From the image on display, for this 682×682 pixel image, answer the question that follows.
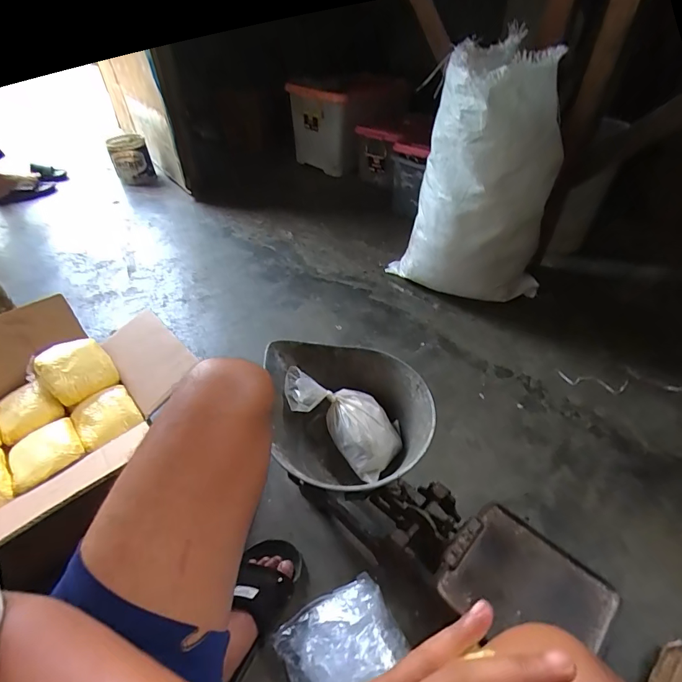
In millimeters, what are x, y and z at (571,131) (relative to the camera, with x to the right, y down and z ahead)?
(601, -547, 1034)

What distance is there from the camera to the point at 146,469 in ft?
1.229

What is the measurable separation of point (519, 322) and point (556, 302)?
0.398 ft

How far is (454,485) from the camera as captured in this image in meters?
0.748

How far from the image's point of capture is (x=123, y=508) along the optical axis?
0.362m

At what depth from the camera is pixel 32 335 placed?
789 millimetres

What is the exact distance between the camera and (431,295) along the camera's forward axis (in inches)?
47.17

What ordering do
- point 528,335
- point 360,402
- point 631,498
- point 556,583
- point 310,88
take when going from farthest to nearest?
1. point 310,88
2. point 528,335
3. point 631,498
4. point 360,402
5. point 556,583

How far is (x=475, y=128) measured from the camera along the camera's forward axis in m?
0.853

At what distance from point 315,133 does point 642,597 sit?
2.423 meters

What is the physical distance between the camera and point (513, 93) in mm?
777

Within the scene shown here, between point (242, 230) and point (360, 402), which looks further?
point (242, 230)

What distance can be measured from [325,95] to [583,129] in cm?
125.0

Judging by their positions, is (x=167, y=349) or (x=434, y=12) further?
(x=434, y=12)

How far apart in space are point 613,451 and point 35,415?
109.8 cm

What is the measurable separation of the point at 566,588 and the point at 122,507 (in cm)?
51.3

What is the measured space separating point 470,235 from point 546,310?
0.321 m

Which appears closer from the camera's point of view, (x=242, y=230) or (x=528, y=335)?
(x=528, y=335)

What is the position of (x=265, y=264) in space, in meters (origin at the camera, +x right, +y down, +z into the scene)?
(-0.273, -0.276, 1.429)

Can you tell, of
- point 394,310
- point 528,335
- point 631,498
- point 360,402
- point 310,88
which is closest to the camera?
point 360,402

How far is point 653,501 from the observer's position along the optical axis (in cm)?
74.5

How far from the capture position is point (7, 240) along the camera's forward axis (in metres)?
1.873

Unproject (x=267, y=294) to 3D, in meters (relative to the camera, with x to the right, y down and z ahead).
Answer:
(-0.235, -0.148, 1.269)
